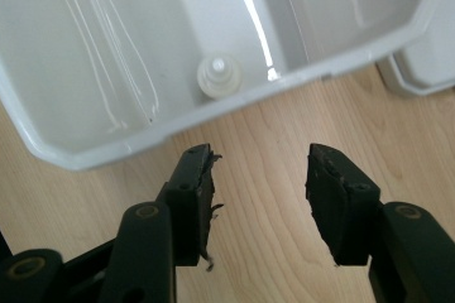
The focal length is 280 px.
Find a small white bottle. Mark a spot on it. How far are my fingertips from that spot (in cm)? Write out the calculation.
Where the fingertips would meet: pixel (260, 167), depth ≈ 11.2 cm
Small white bottle: pixel (221, 85), depth ≈ 19.3 cm
Ahead = object depth − fingertip depth = 19.3 − 11.2 = 8.1 cm
Right of the fingertips ≈ -2.0 cm
Down from the fingertips ≈ -5.3 cm
Total distance = √(ahead² + right² + down²) = √(8.1² + (-2.0)² + (-5.3)²) = 9.9 cm
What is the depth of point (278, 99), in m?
0.23
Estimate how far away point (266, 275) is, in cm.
24.9
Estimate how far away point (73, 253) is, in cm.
24.2
